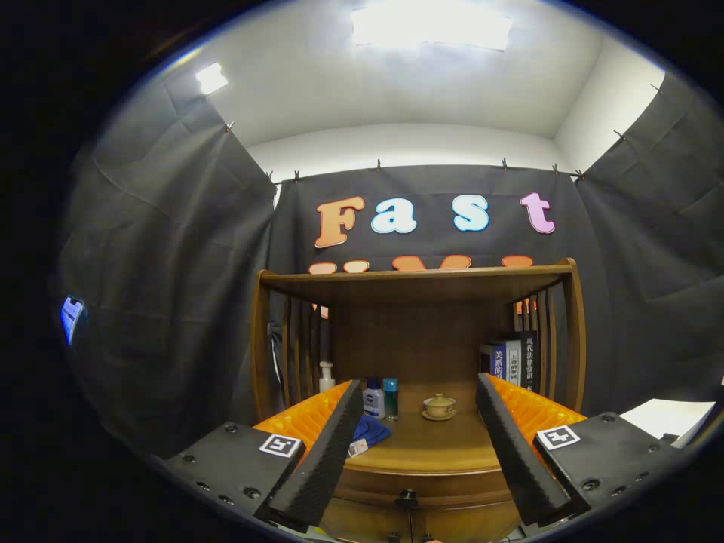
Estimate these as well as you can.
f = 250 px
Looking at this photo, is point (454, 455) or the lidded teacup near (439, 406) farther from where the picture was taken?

The lidded teacup near (439, 406) is deeper.

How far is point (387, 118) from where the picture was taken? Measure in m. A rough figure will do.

2.31 m, roughly.

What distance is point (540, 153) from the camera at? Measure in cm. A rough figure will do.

Estimated at 184 cm.

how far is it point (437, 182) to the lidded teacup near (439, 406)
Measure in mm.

roughly 1424 mm

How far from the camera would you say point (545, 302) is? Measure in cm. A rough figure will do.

The camera is 43 cm from point (545, 302).

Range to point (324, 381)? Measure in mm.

Maybe 636 mm.

